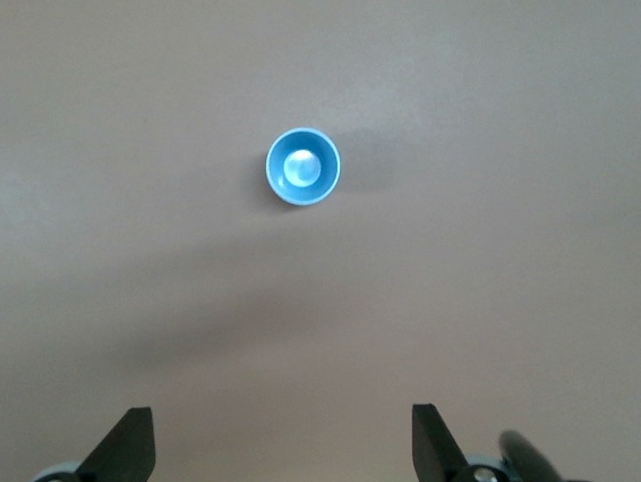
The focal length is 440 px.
Operator: Does the spot at pixel 541,463 or the spot at pixel 61,271 sit farther from the camera? Reply in plain English.
Robot: The spot at pixel 61,271 is farther.
Operator: How far away does the spot at pixel 458,137 sit from the point where this was shot? Reply in plain English.
Robot: Roughly 0.565 m.
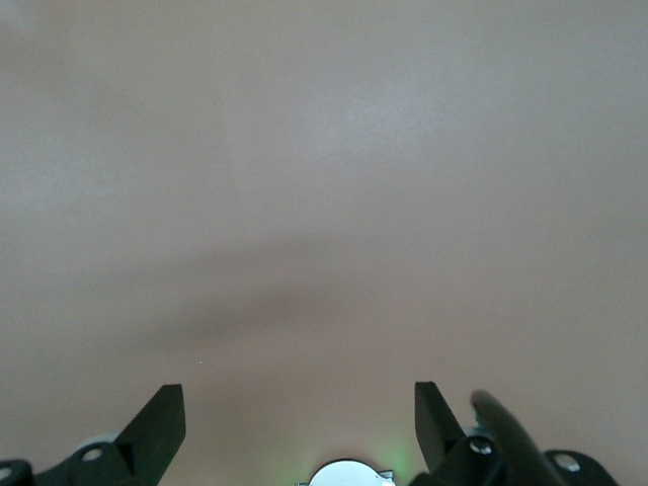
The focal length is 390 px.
Operator: How far away does the spot at pixel 544,72 sit from the point where this was shot? Reply in plain English.
Robot: Roughly 0.610 m.
